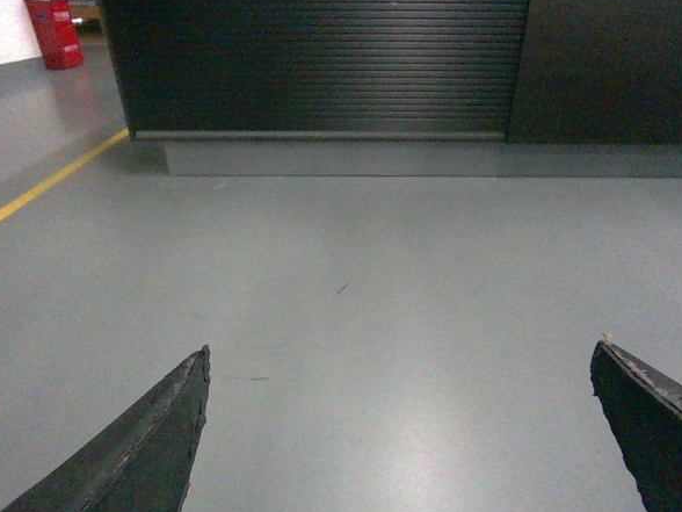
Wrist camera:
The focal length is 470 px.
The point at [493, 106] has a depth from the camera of 152.1 centimeters.
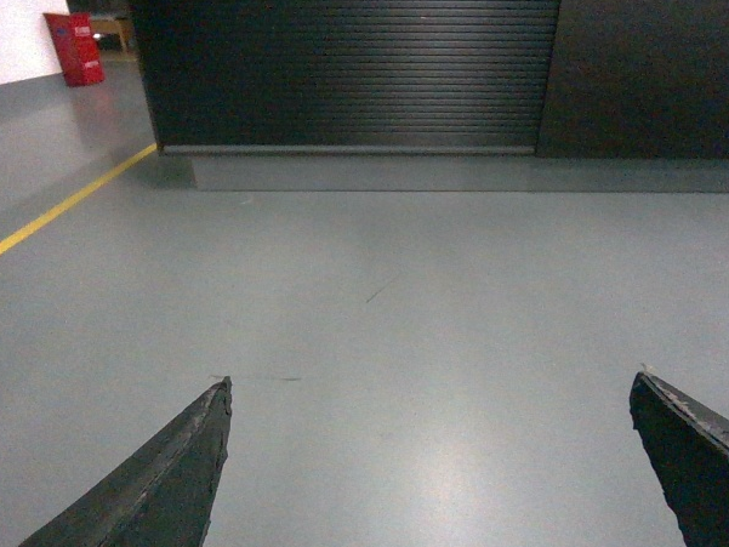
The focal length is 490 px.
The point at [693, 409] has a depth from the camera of 8.1 centimeters.
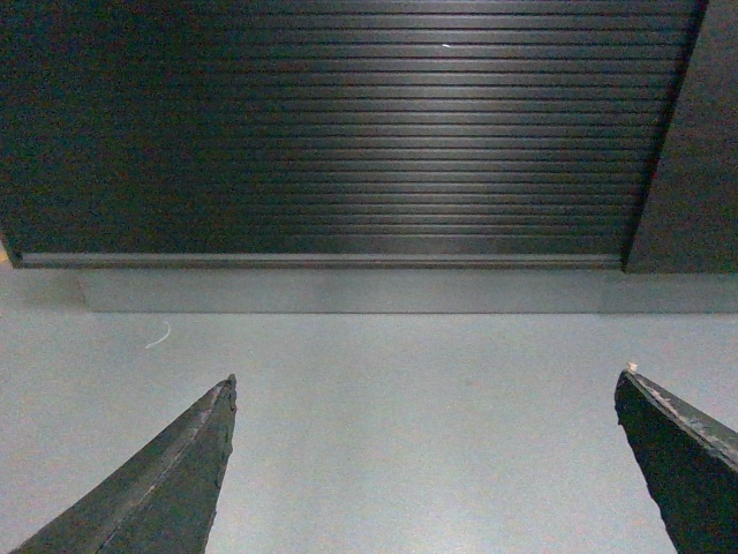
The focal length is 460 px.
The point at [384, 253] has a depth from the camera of 99.5 centimeters.
